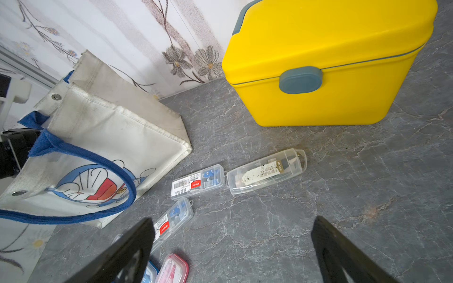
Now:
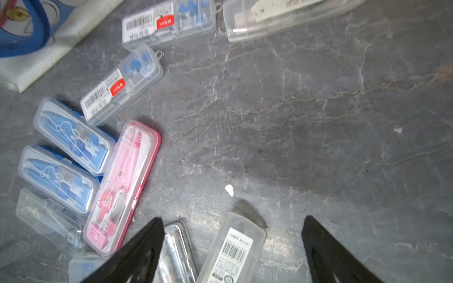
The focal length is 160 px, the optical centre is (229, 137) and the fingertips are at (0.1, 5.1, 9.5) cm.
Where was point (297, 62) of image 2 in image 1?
[275, 207]
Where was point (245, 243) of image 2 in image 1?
out of view
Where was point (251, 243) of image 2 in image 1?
out of view
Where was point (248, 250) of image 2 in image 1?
out of view
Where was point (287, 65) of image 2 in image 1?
[269, 209]
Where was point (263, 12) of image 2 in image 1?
[249, 179]
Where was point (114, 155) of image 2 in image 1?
out of view
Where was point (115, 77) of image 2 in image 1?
[163, 220]
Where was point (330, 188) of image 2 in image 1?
out of view
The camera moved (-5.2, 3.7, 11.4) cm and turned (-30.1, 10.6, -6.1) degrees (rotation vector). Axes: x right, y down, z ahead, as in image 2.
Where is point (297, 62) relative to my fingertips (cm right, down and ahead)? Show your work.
Match in image 1: (275, 207)
Lens distortion: small, but non-square pixels can throw off triangulation
Estimated depth ≈ 16.4 cm
Right of the camera ≈ 6.9 cm
Down from the camera ≈ -7.2 cm
From the fingertips = (right, down, depth) − fingertips = (6.9, -7.2, 16.4) − (0.1, 5.1, 9.5) = (6.8, -12.3, 6.9) cm
Between the fingers? no
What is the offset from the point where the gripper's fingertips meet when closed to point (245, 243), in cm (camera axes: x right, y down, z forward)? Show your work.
Match in image 1: out of view, so can't triangulate
Estimated depth ≈ 15.3 cm
Right of the camera ≈ 1.5 cm
Down from the camera ≈ 9.5 cm
From the fingertips = (right, down, depth) − fingertips = (1.5, 9.5, 15.3) − (0.1, 5.1, 9.5) = (1.4, 4.4, 5.8) cm
Between the fingers? no
